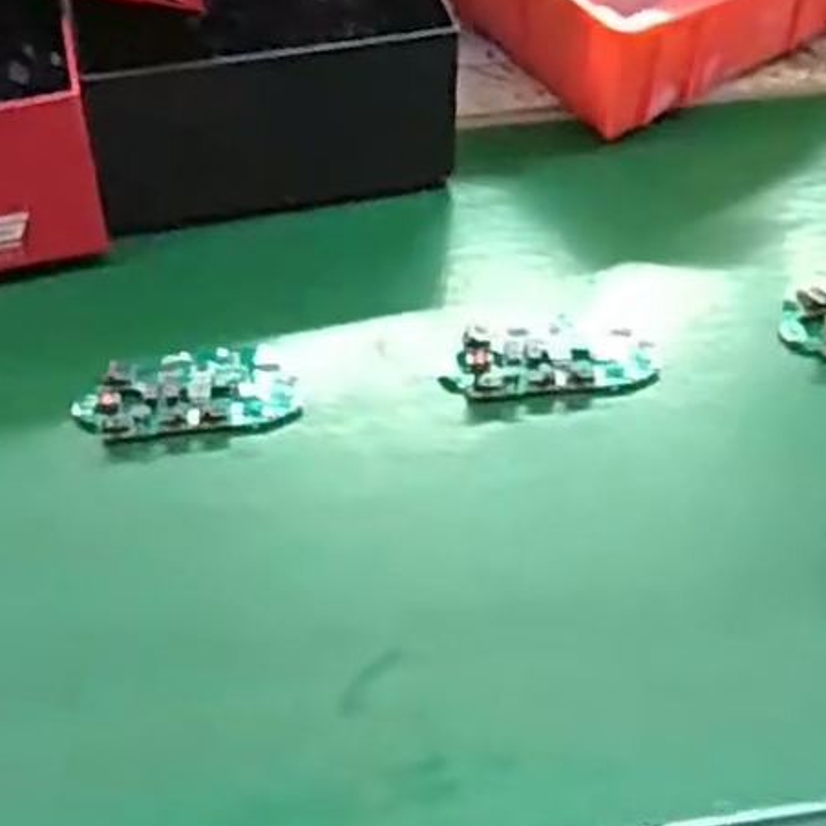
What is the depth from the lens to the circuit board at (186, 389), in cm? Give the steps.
Edge pixels: (70, 406), (297, 385)
Actual size across the view ≈ 10.1 cm
Size in pixels = √((297 - 70)² + (406 - 385)²) = 228 px
Focal length ≈ 1250 px
Depth = focal length · actual size / size in pixels = 1250 · 10.1 / 228 = 55.4 cm
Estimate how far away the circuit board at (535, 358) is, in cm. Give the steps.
Edge pixels: (439, 378), (658, 373)
Actual size across the view ≈ 10.0 cm
Size in pixels = √((658 - 439)² + (378 - 373)²) = 219 px
Depth = focal length · actual size / size in pixels = 1250 · 10.0 / 219 = 57.1 cm
